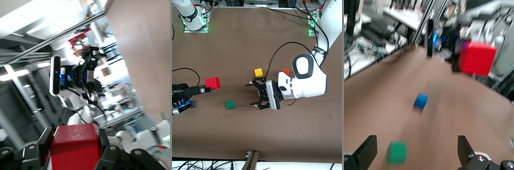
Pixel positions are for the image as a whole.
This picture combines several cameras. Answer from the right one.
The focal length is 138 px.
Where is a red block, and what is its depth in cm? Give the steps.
Position in the image: (476, 57)
Edge pixels: (459, 54), (492, 62)
Size in pixels = sqrt((492 - 459)^2 + (62 - 54)^2) = 34 px
Physical size: about 6.9 cm
Depth = focal length * physical size / size in pixels = 138 * 6.9 / 34 = 28.0 cm
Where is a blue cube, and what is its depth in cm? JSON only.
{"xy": [421, 101], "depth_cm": 64.7}
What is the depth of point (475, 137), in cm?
70.2
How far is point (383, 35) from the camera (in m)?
1.053
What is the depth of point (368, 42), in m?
0.941
